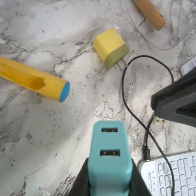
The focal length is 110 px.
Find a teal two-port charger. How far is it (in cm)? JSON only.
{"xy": [109, 149], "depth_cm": 7.1}
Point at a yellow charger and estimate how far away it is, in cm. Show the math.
Location: (109, 46)
Opposite edges: (100, 58), (124, 41)
Size in pixels = √((124 - 100)² + (58 - 41)²) = 29 px
Physical size ≈ 4.5 cm
Depth = focal length × physical size / size in pixels = 110 × 4.5 / 29 = 17.1 cm
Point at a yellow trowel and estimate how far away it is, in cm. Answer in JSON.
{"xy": [16, 74], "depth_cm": 12.0}
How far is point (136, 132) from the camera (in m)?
0.187
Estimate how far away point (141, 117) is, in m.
0.197
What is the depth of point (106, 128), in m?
0.082
